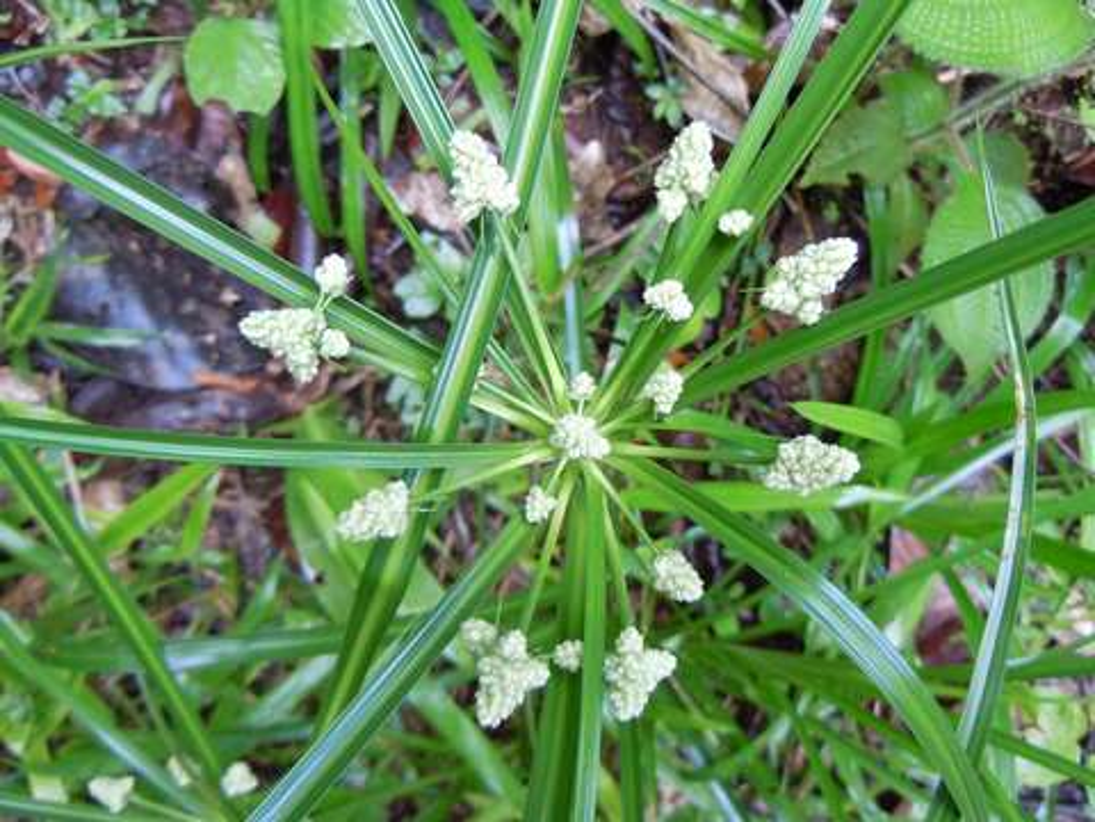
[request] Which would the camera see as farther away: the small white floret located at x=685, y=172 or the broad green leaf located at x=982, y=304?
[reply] The broad green leaf
